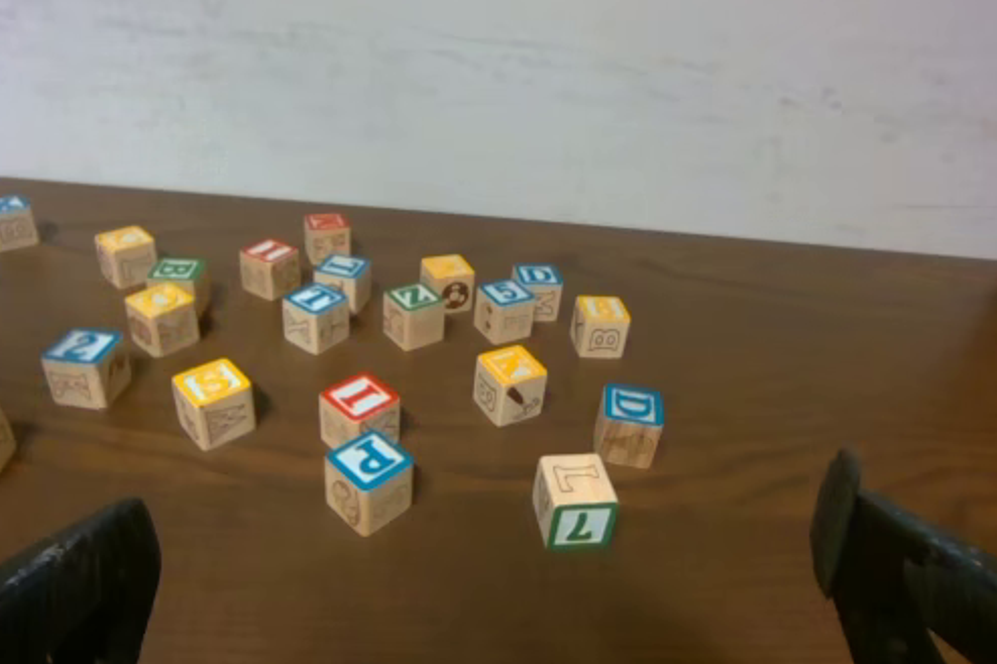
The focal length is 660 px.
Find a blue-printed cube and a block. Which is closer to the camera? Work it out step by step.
Blue-printed cube: pixel (632, 408), depth ≈ 34.5 cm
Block: pixel (368, 463), depth ≈ 29.3 cm
Compare the depths: 29.3 < 34.5
Answer: block
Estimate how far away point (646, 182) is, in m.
0.614
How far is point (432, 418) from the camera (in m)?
0.371
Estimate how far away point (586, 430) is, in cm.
37.6
